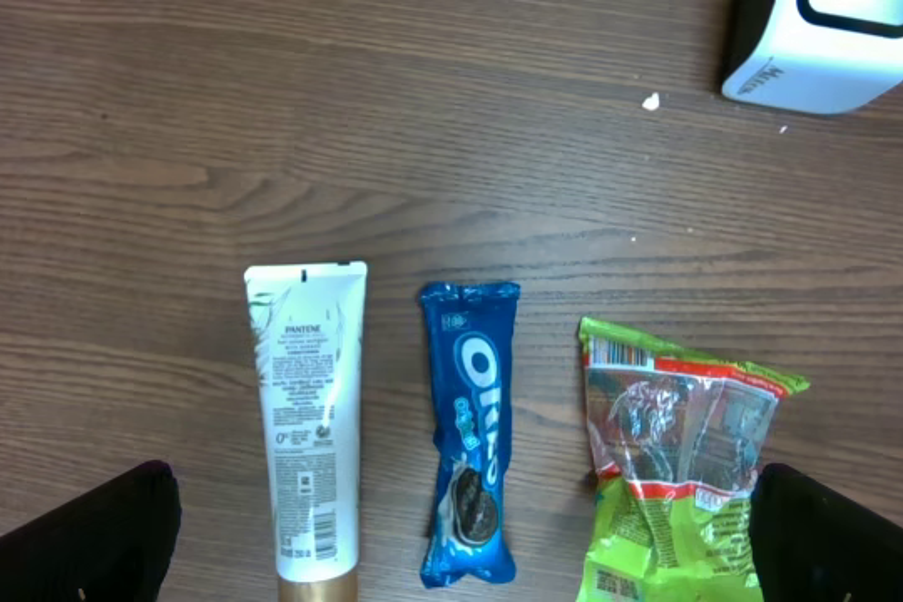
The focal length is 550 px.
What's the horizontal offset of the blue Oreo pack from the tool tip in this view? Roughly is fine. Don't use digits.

one centimetre right

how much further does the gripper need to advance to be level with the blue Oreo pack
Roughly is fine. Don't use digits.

twenty-two centimetres

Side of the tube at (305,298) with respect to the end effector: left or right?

left

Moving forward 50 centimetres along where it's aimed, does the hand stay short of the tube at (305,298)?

no

